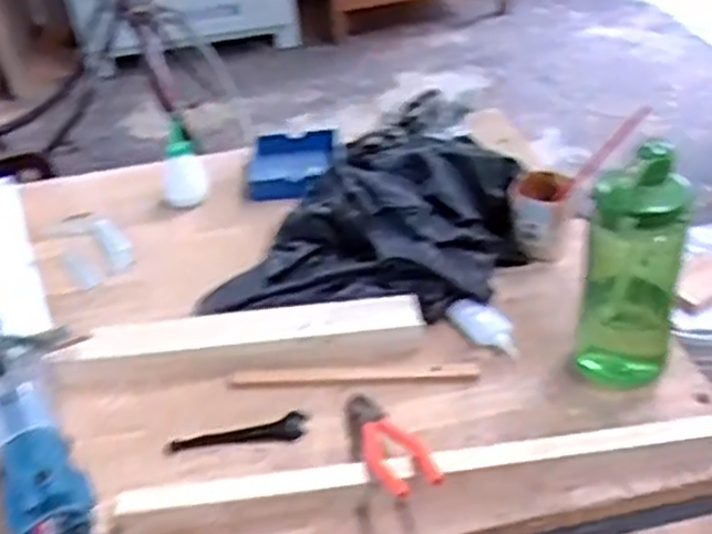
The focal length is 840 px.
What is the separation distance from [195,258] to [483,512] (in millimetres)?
525

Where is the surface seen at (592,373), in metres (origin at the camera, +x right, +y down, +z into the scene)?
(0.262, 0.118, 0.926)

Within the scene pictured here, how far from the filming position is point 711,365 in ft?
4.845

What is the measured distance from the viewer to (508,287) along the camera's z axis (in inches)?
42.06

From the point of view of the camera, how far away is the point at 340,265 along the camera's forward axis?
1.062m

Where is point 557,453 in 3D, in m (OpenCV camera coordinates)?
(0.195, 0.180, 0.809)

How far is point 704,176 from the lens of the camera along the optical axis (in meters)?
2.519

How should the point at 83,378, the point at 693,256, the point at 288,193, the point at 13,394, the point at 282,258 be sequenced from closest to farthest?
the point at 13,394, the point at 83,378, the point at 282,258, the point at 288,193, the point at 693,256

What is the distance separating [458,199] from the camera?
1.104 metres

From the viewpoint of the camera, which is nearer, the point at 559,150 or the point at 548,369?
the point at 548,369

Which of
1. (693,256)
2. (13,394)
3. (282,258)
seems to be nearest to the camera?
(13,394)

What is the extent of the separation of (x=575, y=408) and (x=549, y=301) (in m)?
0.201

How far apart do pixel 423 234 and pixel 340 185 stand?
6.18 inches

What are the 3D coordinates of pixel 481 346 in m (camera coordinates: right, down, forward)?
(0.146, 0.092, 0.978)

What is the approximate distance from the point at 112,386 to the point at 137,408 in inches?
1.96

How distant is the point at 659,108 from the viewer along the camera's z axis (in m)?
2.673

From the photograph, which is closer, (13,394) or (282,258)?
(13,394)

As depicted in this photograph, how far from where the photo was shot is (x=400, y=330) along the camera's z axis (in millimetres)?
976

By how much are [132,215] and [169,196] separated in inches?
2.38

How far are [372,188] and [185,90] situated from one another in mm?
1429

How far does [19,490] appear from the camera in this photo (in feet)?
2.558

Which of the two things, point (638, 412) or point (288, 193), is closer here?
point (638, 412)

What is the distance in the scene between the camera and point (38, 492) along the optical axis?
2.549 ft
